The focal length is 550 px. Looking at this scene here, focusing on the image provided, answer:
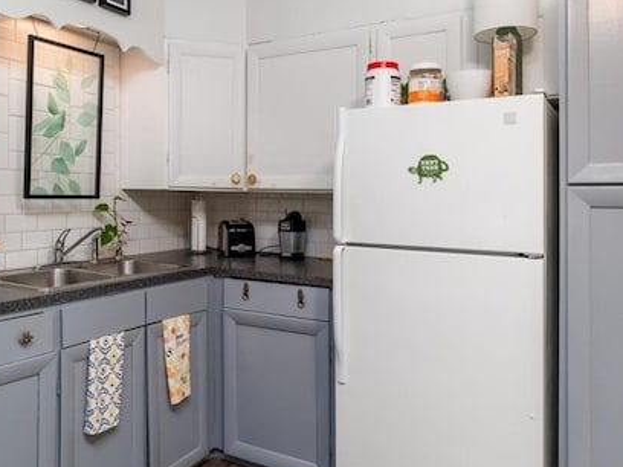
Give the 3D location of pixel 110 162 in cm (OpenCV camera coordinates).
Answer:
(-104, -37, 277)

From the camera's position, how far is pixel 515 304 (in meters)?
1.76

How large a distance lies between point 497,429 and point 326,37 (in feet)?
5.90

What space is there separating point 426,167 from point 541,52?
77 cm

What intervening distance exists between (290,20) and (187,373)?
1742 millimetres

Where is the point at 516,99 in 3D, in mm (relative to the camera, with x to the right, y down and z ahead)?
(626, -411, 1710)

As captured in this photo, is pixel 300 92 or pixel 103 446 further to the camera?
pixel 300 92

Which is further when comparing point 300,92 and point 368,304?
point 300,92

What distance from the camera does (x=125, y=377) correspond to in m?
2.08

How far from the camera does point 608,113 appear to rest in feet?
5.67

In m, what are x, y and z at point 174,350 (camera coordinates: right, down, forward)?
(-0.56, 0.48, 2.26)

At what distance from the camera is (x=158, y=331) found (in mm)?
2211

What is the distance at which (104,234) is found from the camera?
2587 mm

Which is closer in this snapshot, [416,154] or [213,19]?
[416,154]

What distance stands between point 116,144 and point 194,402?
1355 mm

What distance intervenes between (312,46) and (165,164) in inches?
36.4

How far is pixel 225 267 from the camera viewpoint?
2.49 meters

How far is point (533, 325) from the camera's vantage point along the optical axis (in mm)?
1737

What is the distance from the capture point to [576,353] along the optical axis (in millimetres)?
1803

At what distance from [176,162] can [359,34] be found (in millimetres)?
1081

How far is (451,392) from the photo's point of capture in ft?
6.15
